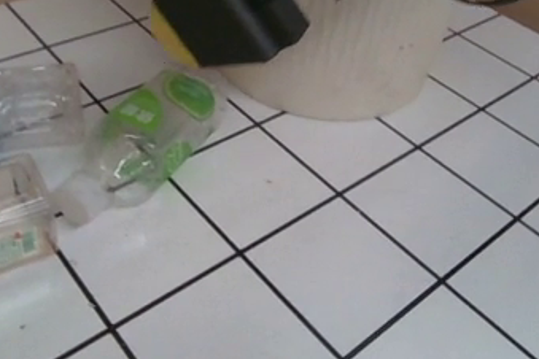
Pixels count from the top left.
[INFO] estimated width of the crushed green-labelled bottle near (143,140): 6.3 cm
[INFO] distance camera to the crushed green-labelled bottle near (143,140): 43.9 cm
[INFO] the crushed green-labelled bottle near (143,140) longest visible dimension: 14.9 cm
